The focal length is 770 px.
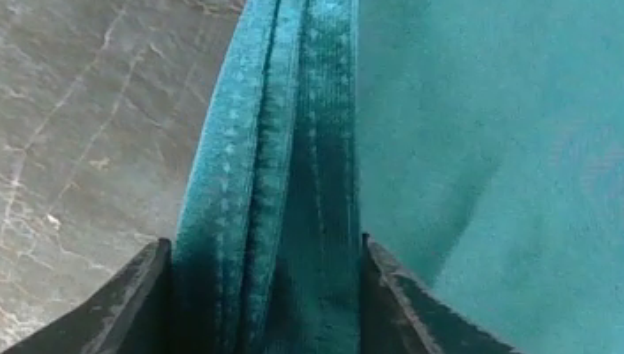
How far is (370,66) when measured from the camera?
0.554 ft

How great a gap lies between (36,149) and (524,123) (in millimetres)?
107

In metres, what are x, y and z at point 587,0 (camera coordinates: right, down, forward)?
(0.064, -0.041, 0.182)

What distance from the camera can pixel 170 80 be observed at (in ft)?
0.527

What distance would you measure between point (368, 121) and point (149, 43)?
1.97 inches

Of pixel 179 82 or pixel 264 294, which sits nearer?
pixel 264 294

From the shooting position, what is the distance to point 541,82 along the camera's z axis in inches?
7.00

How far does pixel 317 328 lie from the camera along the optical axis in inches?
5.95

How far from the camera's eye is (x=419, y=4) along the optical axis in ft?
0.567

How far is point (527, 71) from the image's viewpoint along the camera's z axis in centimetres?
17.7

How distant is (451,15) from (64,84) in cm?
8.6

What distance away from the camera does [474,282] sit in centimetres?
17.1

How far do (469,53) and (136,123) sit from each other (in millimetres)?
76

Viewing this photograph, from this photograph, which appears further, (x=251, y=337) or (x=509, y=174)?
(x=509, y=174)

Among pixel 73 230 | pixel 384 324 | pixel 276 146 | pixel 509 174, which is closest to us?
pixel 384 324

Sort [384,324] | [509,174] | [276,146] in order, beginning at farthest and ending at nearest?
[509,174], [276,146], [384,324]

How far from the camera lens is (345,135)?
0.454ft

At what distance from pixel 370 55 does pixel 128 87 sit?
53 millimetres

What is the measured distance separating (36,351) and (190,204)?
0.052m

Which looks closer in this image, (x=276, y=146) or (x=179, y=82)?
(x=276, y=146)

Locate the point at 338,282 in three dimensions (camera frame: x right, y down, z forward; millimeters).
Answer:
(5, 20, 148)

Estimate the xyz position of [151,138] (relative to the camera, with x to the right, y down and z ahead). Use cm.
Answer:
(-3.4, -0.8, 15.9)

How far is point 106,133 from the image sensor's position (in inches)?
6.18
